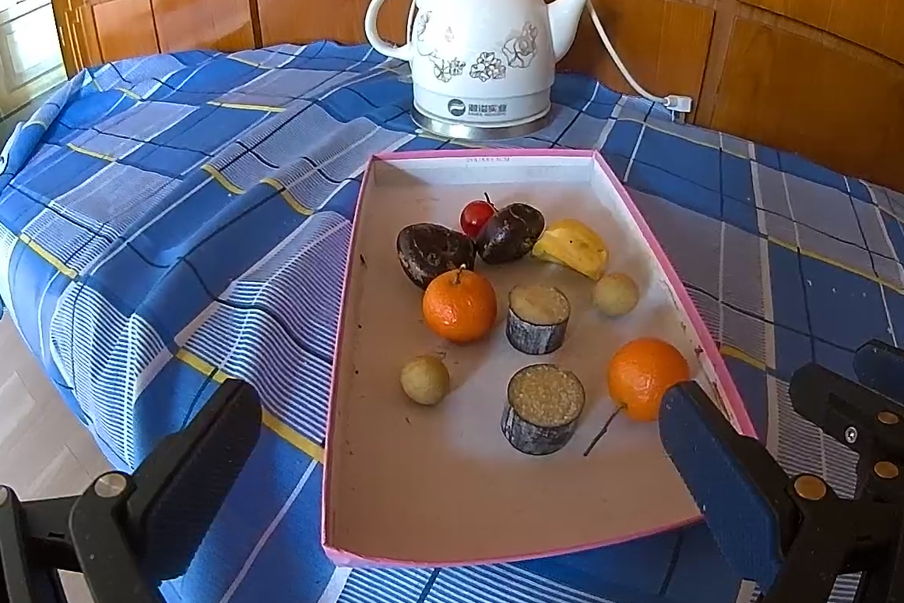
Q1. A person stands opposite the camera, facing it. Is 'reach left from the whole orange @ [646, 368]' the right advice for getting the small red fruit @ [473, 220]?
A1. no

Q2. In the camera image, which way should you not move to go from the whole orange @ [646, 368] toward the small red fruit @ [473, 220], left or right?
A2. right

